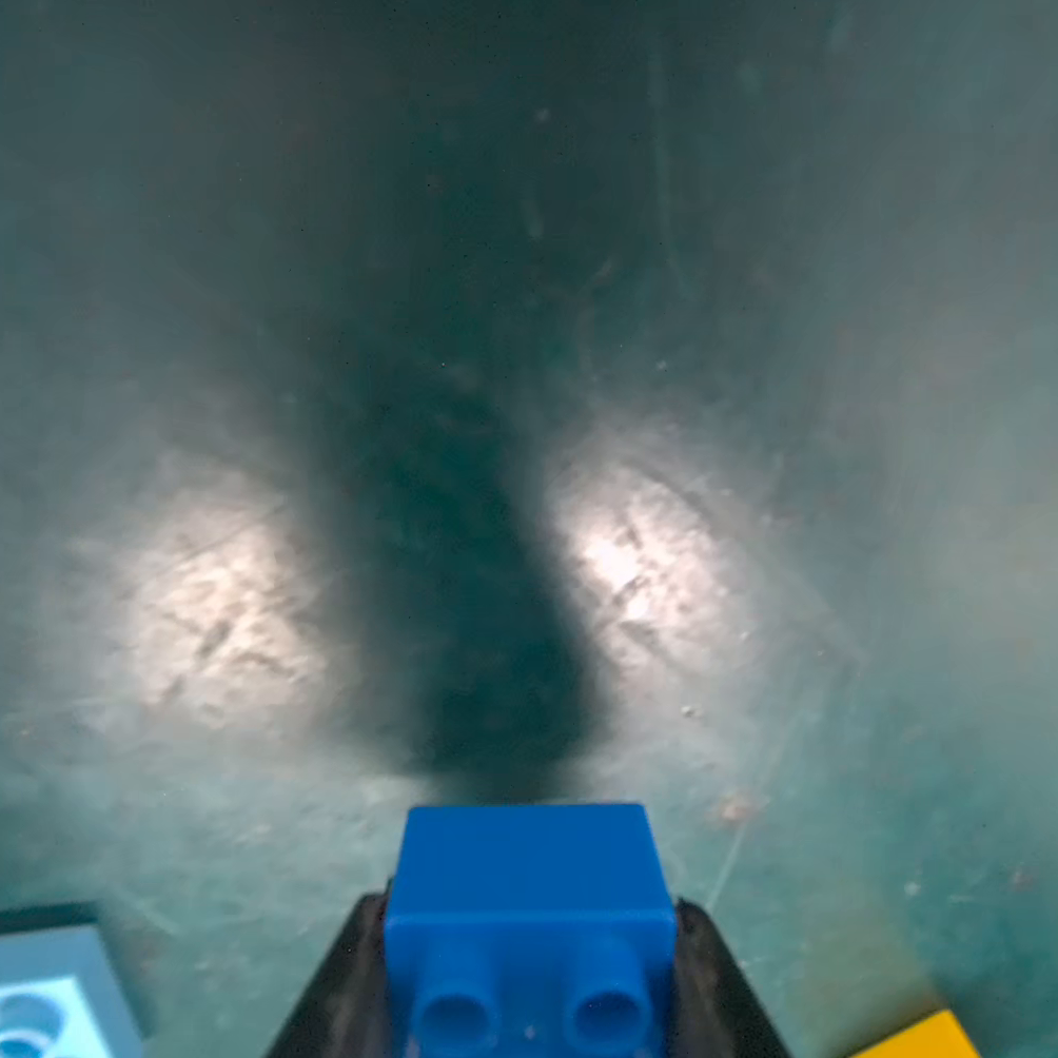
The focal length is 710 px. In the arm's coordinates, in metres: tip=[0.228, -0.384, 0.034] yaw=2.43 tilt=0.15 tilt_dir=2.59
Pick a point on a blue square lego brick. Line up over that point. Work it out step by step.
Blue square lego brick: at (524, 882)
Spot straight below the gripper: (532, 944)
Gap right in the picture ≈ -0.003 m
Gap up in the picture ≈ 0.023 m
Picture right, in the arm's axes = (cos(yaw), sin(yaw)) = (cos(2.43), sin(2.43)) = (-0.757, 0.653)
Picture up, in the arm's axes = (-sin(yaw), cos(yaw)) = (-0.653, -0.757)
Move = gap right × picture right + gap up × picture up = -0.003 × (-0.757, 0.653) + 0.023 × (-0.653, -0.757) = (-0.013, -0.019) m
Goal = tip + move = (0.228, -0.384) + (-0.013, -0.019) = (0.215, -0.403) m
Length of the move = √((-0.013)² + (-0.019)²) = 0.023 m
Lined up to begin with (within 0.02 m)? 0.023 ≥ 0.02, so no
